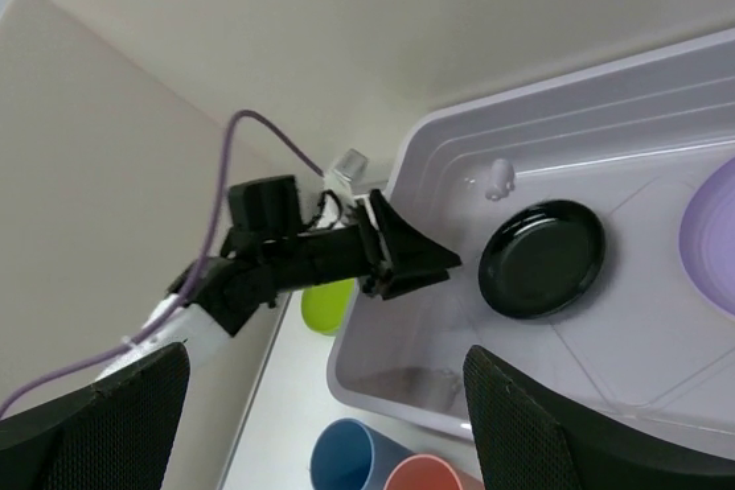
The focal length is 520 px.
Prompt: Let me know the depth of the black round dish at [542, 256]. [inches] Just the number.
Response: 23.3

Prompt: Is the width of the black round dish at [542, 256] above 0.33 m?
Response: nope

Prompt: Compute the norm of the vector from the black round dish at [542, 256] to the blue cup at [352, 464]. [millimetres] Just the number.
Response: 316

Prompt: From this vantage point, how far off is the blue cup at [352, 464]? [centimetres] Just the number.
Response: 56.6

